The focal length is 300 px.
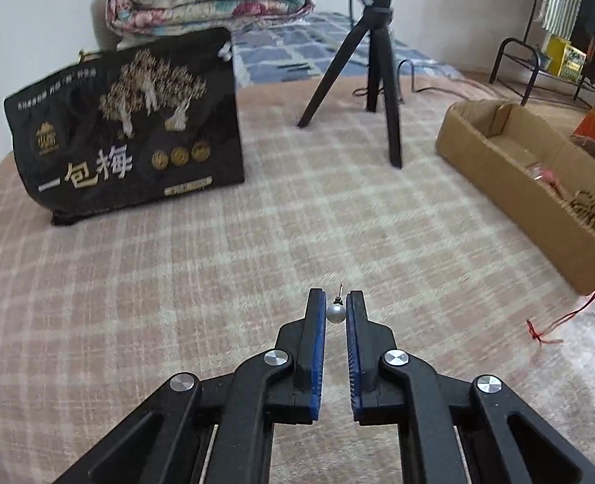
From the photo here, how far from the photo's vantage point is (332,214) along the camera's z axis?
26.4 cm

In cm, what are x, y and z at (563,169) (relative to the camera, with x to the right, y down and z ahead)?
(36.5, -9.5, 28.8)

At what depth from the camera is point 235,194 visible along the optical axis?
0.280m

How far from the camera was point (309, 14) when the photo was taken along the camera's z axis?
109.8cm

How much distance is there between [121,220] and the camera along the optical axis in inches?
10.13

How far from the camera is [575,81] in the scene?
126.9 centimetres

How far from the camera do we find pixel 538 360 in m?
0.165

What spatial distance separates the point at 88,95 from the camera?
0.619 feet

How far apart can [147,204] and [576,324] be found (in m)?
0.422

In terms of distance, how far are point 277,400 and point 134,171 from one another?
25.0 cm

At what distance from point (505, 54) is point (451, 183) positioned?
6.134 ft

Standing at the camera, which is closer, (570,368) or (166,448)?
(166,448)

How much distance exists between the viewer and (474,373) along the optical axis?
16.8 cm

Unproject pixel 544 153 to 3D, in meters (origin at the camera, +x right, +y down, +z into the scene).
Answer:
(0.349, -0.123, 0.309)

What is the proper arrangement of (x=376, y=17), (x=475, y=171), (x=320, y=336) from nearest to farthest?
(x=320, y=336) → (x=376, y=17) → (x=475, y=171)

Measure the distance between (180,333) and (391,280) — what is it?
15.9 cm

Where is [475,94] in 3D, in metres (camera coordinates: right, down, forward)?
(0.360, -0.302, 0.487)

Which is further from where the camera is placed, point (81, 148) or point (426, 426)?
point (81, 148)

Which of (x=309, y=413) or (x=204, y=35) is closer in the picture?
(x=309, y=413)

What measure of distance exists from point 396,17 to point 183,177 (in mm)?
1734

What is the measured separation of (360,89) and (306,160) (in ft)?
0.710

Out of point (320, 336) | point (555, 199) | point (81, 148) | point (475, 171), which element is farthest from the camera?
point (475, 171)

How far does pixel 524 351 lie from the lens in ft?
0.562
